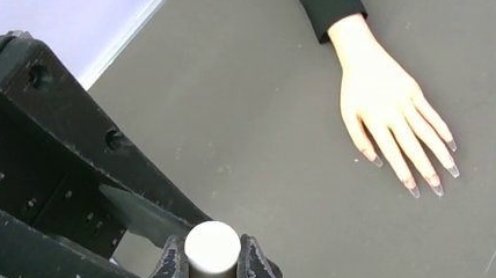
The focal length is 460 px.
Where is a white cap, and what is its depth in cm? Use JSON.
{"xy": [212, 242], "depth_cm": 12.4}
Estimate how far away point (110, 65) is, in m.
0.71
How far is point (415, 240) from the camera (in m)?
0.47
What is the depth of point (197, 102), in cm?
62.9
